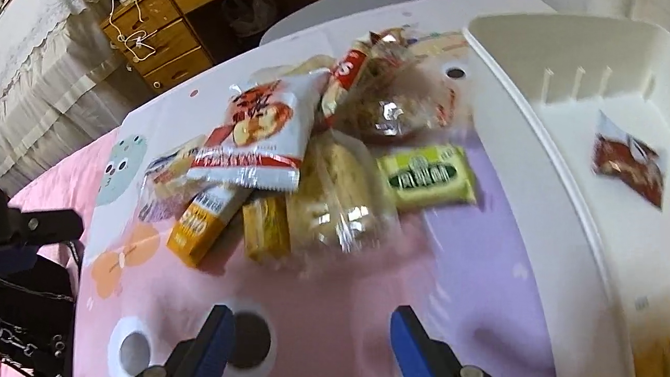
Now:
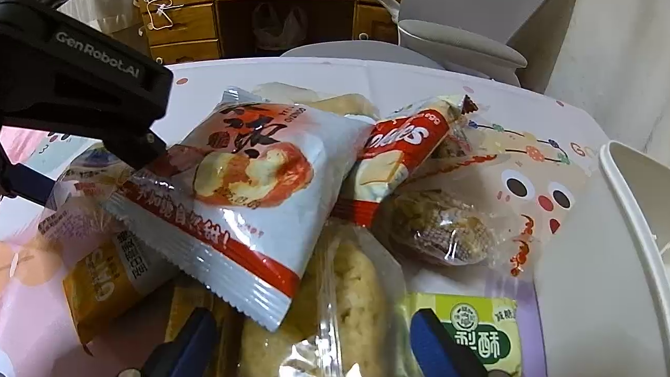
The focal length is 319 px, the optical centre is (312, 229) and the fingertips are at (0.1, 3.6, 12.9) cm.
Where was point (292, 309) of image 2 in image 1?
[305, 182]
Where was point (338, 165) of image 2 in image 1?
[307, 101]
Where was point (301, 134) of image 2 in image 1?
[281, 94]
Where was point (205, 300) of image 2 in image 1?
[262, 205]
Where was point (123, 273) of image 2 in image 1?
[209, 214]
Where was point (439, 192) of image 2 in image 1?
[387, 95]
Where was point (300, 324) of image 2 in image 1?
[313, 194]
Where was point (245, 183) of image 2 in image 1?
[261, 129]
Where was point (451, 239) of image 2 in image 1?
[396, 121]
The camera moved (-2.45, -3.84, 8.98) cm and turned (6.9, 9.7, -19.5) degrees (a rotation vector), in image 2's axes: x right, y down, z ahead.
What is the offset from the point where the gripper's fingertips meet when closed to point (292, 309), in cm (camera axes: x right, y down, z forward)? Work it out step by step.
In image 1: (305, 182)
Lens distortion: small
With the camera's turn undone = (305, 182) rotated by (-6.9, -9.7, 19.5) degrees = (261, 211)
Disparity in y = 211 − 309 = -98 px
Pixels from centre = 211 − 229 = -18 px
Depth = (focal length × move down − pixels from centre × move ahead) ÷ disparity = (319 × (-3.84) − (-18) × 8.98) ÷ (-98) = (-1224.96 − (-161.64)) ÷ (-98) = -1063.32 ÷ (-98) = 10.9 cm
Right of the camera = (x − centre x) × depth ÷ focal length = (292 − 312) × 10.9 ÷ 319 = -0.7 cm
Down from the camera = (y − centre y) × depth ÷ focal length = (309 − 229) × 10.9 ÷ 319 = 2.7 cm
From the fingertips = (right, down, depth) − fingertips = (-0.7, 2.7, 10.9) − (0.1, 3.6, 12.9) = (-0.8, -0.9, -2.0) cm
Would the fingertips close on that exact spot? maybe
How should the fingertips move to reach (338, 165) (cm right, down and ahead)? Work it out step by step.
In image 1: (307, 101)
Lens distortion: small
With the camera's turn undone = (307, 101) rotated by (-6.9, -9.7, 19.5) degrees = (290, 139)
Disparity in x = 290 − 338 = -48 px
Pixels from centre = 290 − 312 = -22 px
Depth = (focal length × move right − pixels from centre × move ahead) ÷ disparity = (319 × (-2.45) − (-22) × 8.98) ÷ (-48) = (-781.55 − (-197.56)) ÷ (-48) = -583.99 ÷ (-48) = 12.2 cm
Right of the camera = (x − centre x) × depth ÷ focal length = (338 − 312) × 12.2 ÷ 319 = 1.0 cm
Down from the camera = (y − centre y) × depth ÷ focal length = (165 − 229) × 12.2 ÷ 319 = -2.4 cm
From the fingertips = (right, down, depth) − fingertips = (1.0, -2.4, 12.2) − (0.1, 3.6, 12.9) = (0.9, -6.0, -0.7) cm
Would the fingertips close on that exact spot? no
